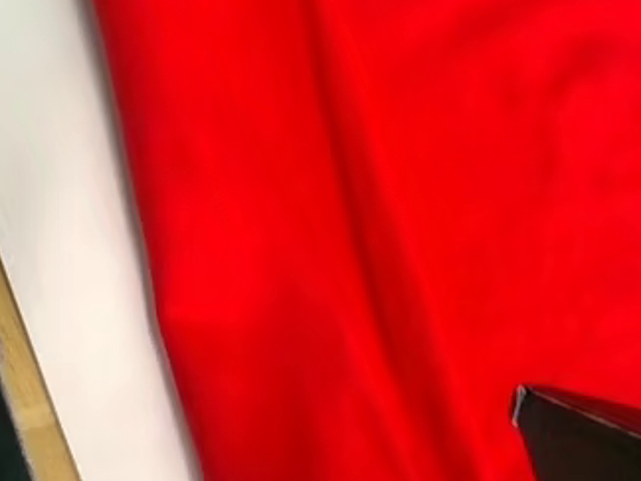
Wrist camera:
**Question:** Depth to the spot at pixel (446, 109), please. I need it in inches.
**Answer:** 8.2 in.

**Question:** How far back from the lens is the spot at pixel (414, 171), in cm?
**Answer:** 19.8 cm.

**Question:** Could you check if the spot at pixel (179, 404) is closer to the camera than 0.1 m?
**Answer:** No.

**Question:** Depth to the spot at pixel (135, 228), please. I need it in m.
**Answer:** 0.165 m.

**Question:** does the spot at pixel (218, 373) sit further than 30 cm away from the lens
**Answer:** No.

